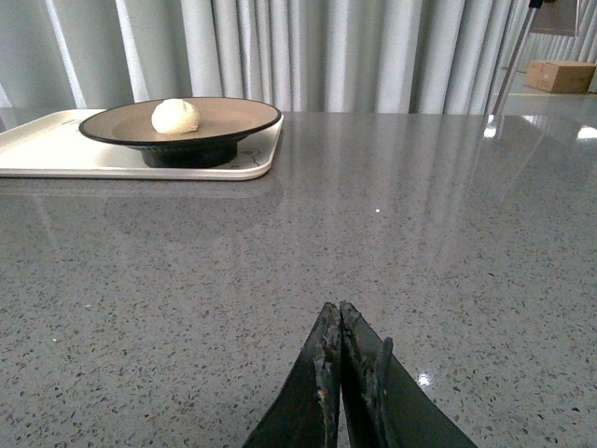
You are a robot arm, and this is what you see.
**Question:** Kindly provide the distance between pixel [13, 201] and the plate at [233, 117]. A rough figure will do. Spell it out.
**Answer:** twenty-six centimetres

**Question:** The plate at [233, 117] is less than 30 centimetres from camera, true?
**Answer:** nope

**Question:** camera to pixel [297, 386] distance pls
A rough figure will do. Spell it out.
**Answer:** seven centimetres

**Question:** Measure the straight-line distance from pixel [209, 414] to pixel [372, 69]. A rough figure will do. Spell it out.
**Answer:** sixty-seven centimetres

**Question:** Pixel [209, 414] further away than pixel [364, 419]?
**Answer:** yep

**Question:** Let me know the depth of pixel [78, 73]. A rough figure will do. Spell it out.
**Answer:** sixty-seven centimetres

